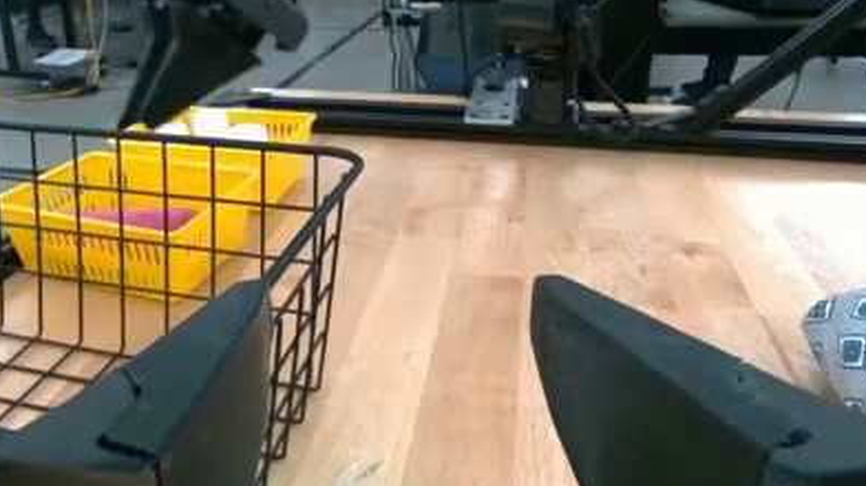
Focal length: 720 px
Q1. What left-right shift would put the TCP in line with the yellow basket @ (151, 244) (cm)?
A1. 12.4 cm left

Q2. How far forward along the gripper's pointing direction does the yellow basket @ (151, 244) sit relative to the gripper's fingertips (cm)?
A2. ~29.5 cm

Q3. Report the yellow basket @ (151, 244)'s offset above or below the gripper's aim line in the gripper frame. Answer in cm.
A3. 13.2 cm down

